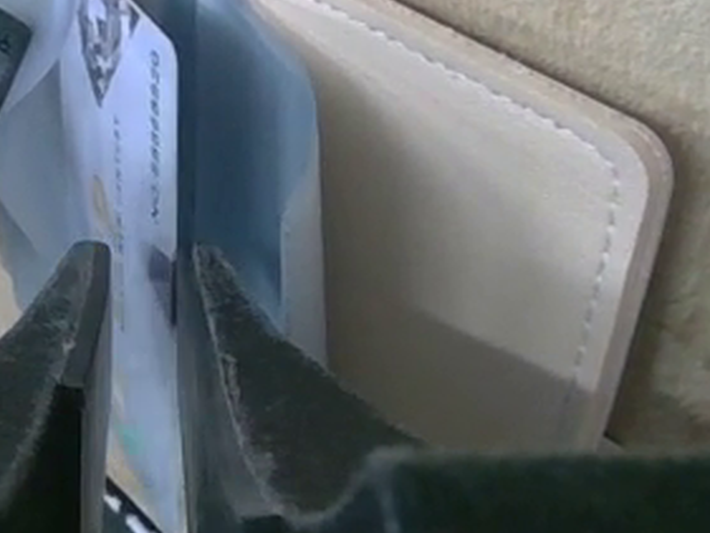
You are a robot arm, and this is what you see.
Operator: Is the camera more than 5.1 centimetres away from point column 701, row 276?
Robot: yes
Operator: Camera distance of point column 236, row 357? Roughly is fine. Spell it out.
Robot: ten centimetres
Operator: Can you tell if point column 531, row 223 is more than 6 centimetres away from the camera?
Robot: yes
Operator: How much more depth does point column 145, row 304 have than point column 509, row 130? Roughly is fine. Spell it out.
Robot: six centimetres
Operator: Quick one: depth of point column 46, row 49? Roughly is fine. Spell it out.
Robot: eighteen centimetres
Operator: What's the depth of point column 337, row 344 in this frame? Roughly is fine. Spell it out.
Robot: sixteen centimetres
